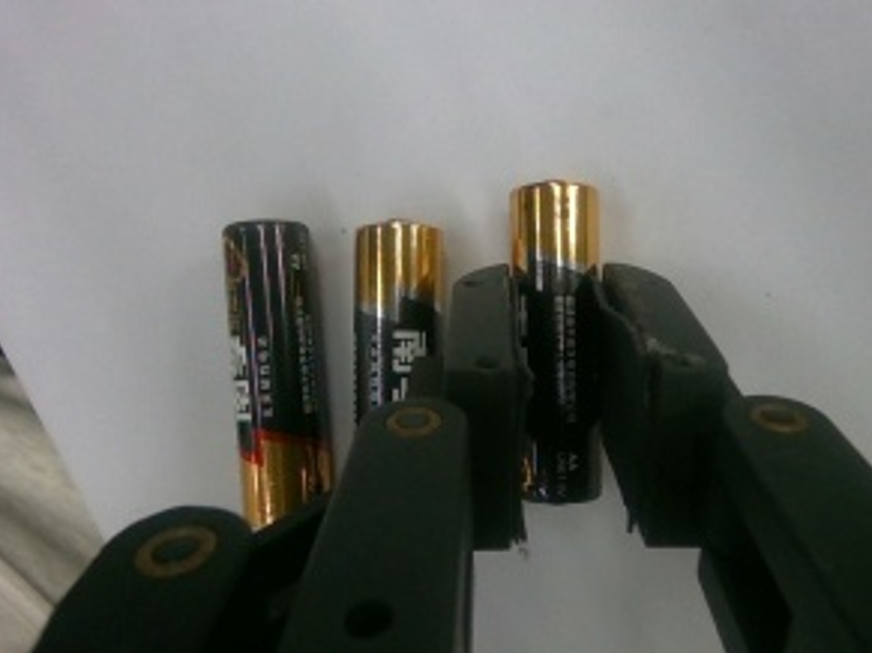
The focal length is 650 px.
Q1. If the image is read out row by row starting from the top, is the gold cap at (549, 205) reached before the AA battery at (277, 357)?
a. no
b. yes
A1. b. yes

Q2. If you rotated the image a half turn, which side of the AA battery at (277, 357) would the gold cap at (549, 205) be on, right or left?
a. right
b. left
A2. b. left

Q3. Suppose the AA battery at (277, 357) leans over sideways onto the gold cap at (549, 205). Which side of the AA battery at (277, 357) should be propped, right or left, camera's view?
a. left
b. right
A3. b. right

